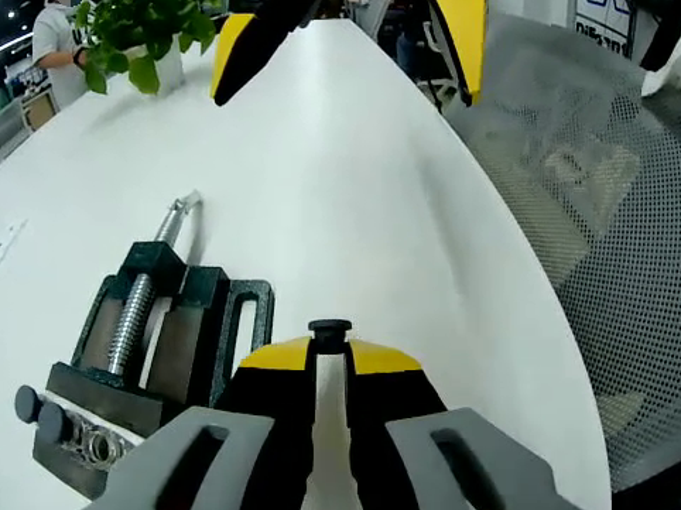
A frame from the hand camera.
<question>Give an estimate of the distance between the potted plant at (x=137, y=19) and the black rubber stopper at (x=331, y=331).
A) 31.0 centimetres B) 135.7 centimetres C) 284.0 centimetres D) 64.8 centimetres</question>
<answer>D) 64.8 centimetres</answer>
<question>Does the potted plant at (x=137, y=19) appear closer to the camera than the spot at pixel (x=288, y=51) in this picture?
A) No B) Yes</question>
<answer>B) Yes</answer>
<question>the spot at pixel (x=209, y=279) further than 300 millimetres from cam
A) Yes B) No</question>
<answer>B) No</answer>
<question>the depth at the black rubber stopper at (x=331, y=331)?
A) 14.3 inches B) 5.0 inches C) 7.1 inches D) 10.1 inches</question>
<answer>B) 5.0 inches</answer>
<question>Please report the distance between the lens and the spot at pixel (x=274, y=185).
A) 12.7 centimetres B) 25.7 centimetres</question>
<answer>B) 25.7 centimetres</answer>
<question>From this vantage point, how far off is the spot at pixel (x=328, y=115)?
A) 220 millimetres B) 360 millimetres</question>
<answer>B) 360 millimetres</answer>
